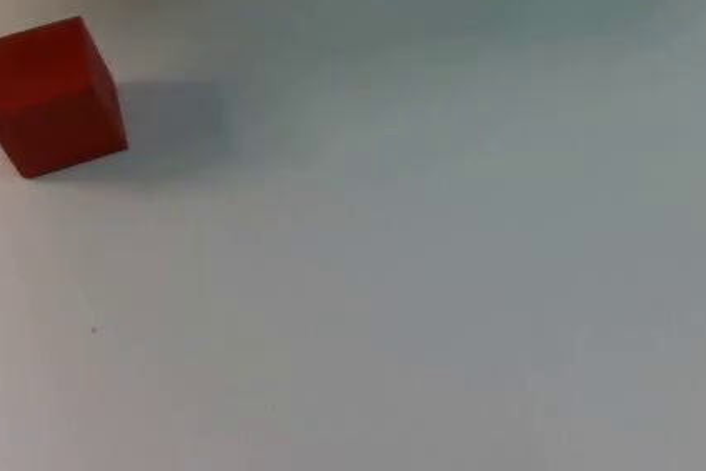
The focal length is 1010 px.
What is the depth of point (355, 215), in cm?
46.7
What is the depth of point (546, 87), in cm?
51.2
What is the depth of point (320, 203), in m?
0.47
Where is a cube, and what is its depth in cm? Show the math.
Pixel: (49, 94)
Opposite edges: (29, 31), (68, 167)
Size in the image = √((68 − 29)² + (167 − 31)²) = 141 px
Real size ≈ 6.7 cm
Depth = focal length × real size / size in the image = 1010 × 6.7 / 141 = 48.0 cm
